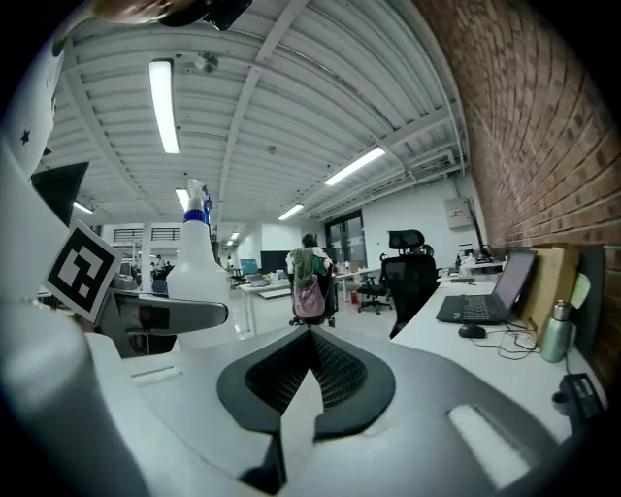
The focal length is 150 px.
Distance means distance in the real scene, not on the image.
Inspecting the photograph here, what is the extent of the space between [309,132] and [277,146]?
1.643ft

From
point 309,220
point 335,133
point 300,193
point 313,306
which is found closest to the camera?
point 313,306

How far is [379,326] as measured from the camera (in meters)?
1.79

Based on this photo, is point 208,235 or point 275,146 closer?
point 208,235

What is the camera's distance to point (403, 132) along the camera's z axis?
4.889 feet

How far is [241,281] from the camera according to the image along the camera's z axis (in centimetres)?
401.0

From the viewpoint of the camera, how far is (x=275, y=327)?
6.415ft

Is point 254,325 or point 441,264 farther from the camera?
point 441,264

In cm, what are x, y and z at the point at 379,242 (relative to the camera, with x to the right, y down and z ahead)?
(162.2, -18.0, 334.2)

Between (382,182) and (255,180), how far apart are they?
2588mm

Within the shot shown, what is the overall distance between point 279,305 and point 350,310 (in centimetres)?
147.4

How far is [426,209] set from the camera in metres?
2.47

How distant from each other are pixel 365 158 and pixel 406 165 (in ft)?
3.18

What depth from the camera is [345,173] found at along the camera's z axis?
2072 millimetres

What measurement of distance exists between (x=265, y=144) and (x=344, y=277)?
8.157 feet

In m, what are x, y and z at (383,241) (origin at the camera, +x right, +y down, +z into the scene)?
(1.687, -0.200, 3.266)

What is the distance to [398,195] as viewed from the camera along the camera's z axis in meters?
2.94

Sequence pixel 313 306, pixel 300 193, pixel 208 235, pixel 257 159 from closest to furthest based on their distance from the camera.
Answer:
pixel 208 235
pixel 313 306
pixel 257 159
pixel 300 193

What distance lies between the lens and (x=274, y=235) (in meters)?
3.80

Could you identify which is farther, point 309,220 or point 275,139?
point 309,220

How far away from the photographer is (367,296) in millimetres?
2683

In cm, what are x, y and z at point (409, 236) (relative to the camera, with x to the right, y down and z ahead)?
(76.6, -10.5, 103.0)

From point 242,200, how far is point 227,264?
2.02 metres
